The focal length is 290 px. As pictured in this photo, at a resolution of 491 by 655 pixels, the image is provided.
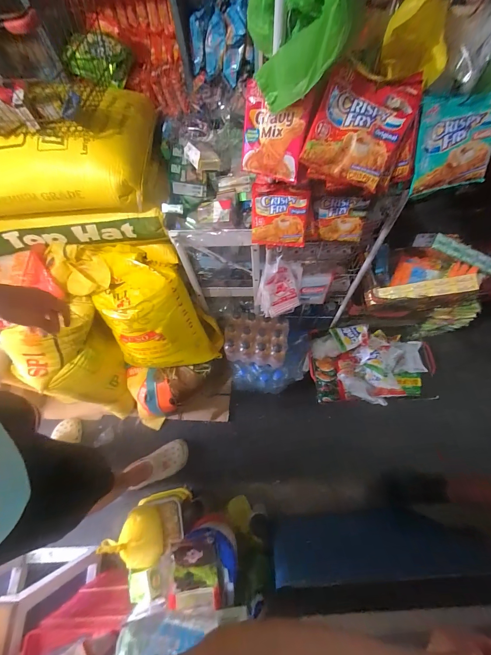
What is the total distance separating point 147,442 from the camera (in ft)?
4.603

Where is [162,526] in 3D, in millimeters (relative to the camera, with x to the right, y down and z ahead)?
(-259, 621, 898)

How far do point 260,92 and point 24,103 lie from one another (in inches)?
22.47

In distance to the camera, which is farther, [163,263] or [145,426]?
[145,426]

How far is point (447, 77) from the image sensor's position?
1.432 ft

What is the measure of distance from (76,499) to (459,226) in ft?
5.078

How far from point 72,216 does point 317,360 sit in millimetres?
1034

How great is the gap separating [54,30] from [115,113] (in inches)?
9.25

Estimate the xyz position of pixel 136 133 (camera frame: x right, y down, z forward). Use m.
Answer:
(-0.280, -0.499, 0.740)

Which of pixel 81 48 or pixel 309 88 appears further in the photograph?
pixel 81 48

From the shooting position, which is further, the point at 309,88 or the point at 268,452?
the point at 268,452

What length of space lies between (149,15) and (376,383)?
58.53 inches

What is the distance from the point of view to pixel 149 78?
88.1 centimetres

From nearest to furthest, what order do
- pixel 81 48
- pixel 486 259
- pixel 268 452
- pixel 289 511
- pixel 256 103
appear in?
pixel 256 103
pixel 81 48
pixel 486 259
pixel 289 511
pixel 268 452

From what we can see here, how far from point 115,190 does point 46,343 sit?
21.16 inches

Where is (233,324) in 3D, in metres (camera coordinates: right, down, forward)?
(-0.048, -0.011, 1.151)

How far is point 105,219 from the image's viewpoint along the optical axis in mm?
836

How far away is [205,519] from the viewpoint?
99.0cm

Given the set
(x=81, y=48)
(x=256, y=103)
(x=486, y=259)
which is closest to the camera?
(x=256, y=103)

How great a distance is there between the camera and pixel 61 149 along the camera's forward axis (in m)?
0.701

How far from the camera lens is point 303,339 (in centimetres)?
127.3

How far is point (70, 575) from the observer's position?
3.249 feet

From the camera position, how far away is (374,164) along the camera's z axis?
452mm
